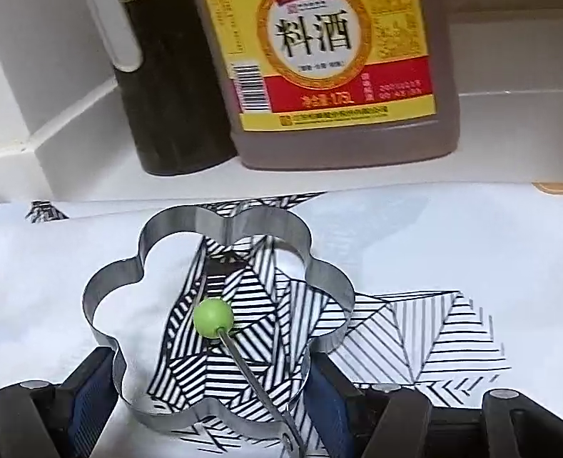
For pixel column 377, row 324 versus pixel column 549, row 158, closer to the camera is pixel column 377, row 324.
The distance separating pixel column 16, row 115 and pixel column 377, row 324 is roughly 26.9 cm.
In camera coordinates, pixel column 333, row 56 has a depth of 27.7 cm.
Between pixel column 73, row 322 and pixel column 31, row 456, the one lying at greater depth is pixel column 73, row 322.
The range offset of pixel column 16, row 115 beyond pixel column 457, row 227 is 11.7 cm.
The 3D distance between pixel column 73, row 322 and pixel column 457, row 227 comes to 16.6 cm.
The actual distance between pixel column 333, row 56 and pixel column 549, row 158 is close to 13.7 cm.
